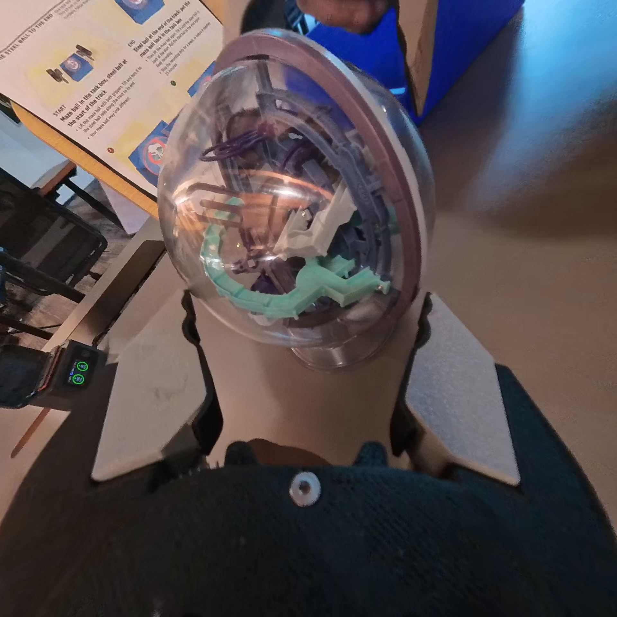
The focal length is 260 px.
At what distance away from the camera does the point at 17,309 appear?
2.775 m

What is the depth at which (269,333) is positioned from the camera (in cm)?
12.9

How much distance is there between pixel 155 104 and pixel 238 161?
1.110ft

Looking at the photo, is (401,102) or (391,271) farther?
(401,102)

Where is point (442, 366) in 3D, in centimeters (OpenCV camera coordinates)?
(4.2, 1.8, 8.2)

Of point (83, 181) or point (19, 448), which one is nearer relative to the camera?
point (19, 448)

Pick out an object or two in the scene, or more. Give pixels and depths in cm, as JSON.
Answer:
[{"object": "tan table", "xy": [517, 300], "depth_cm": 17.9}, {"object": "maze ball", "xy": [293, 193], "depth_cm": 10.7}, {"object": "blue box", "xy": [360, 57], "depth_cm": 39.1}, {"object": "wooden board", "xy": [136, 194], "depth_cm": 32.0}]

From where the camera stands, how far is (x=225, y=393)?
0.807ft

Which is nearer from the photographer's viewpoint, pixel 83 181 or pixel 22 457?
pixel 22 457

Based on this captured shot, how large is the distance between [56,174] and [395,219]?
236.2 centimetres

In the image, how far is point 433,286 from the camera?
0.691 feet

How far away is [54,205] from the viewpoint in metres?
1.619

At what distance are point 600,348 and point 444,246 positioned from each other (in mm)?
119

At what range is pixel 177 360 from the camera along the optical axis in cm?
8.4

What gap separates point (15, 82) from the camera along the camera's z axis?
270mm

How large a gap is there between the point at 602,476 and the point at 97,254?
2.400 meters

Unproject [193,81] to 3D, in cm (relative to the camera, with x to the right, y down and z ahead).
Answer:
(-15.8, -31.1, 35.5)

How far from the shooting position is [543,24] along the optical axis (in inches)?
12.55
